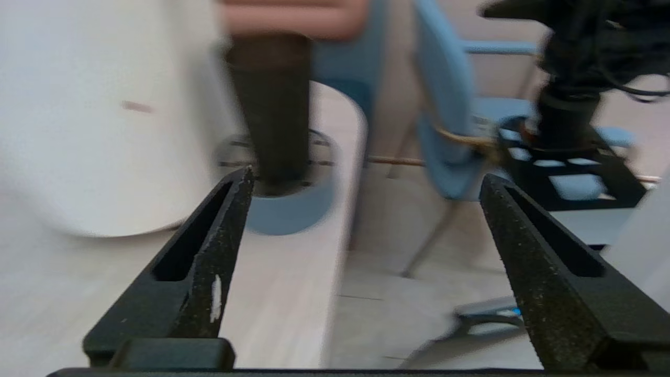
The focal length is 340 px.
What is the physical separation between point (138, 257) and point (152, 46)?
19.9cm

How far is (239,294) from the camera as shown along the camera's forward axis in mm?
301

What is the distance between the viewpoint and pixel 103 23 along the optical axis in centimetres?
22.4

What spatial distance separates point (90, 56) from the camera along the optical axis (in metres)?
0.23

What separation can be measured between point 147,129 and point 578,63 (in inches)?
18.56

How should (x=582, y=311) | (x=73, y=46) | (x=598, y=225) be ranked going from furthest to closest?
1. (x=598, y=225)
2. (x=73, y=46)
3. (x=582, y=311)

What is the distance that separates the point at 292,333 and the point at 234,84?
20.5cm

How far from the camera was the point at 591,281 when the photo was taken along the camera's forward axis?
8.1 cm

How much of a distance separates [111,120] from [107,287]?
15.5cm

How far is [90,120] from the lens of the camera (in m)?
0.25

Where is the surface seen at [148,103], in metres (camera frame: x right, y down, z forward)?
(-0.148, -0.071, 0.267)

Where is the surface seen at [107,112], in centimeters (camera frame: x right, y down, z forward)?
(-17.3, -6.1, 25.4)

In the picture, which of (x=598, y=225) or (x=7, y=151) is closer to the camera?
(x=7, y=151)

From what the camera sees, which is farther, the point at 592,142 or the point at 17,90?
the point at 592,142

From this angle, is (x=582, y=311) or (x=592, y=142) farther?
(x=592, y=142)

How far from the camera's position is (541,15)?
0.41 meters

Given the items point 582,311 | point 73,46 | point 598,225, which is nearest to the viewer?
point 582,311

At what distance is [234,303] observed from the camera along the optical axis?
295 mm

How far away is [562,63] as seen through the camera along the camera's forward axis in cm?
41.6

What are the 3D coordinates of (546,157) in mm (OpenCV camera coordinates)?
(316, -53, 507)

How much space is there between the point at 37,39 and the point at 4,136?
0.10 m

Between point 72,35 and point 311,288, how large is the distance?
0.26 m

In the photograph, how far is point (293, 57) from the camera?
298mm
